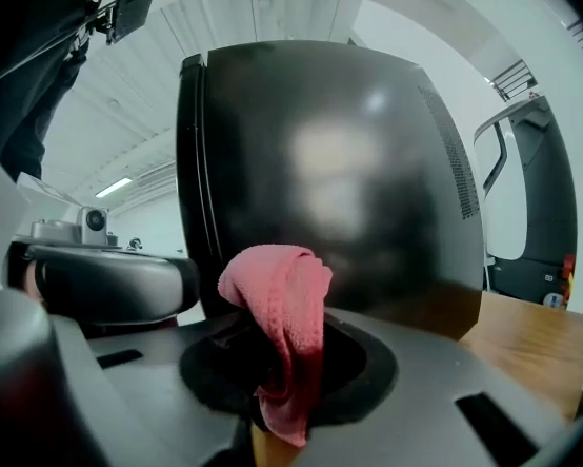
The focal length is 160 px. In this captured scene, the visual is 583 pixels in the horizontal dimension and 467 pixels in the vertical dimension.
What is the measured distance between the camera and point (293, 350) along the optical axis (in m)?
0.072

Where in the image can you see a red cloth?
(283, 309)

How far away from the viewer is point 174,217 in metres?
3.344

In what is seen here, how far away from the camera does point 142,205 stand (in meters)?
3.245

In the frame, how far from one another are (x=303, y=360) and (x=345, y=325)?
0.095ft

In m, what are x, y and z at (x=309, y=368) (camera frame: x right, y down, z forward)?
(0.010, 0.074, 0.072)

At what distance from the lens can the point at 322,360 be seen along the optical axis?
7.3 cm

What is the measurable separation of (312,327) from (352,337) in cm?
2.0

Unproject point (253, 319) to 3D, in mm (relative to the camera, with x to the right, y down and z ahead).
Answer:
(-21, 49, 82)

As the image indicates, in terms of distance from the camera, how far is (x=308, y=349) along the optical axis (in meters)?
0.071

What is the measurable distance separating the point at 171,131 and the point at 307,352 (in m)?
3.062

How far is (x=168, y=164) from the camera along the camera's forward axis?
253.4cm

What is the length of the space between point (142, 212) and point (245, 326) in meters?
5.030

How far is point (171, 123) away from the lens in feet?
5.673

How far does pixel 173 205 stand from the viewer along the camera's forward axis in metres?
3.348
